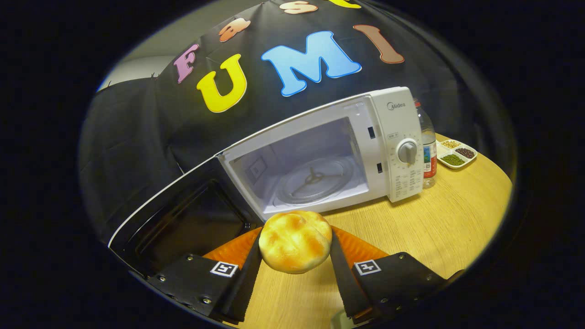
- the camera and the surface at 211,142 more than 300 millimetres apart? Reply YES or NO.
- YES
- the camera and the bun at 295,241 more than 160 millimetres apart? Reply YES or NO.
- NO
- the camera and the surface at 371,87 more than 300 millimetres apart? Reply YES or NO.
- YES
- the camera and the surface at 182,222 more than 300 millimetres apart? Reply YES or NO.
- NO
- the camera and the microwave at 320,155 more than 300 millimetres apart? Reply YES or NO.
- YES
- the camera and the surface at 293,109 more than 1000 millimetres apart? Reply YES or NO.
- NO
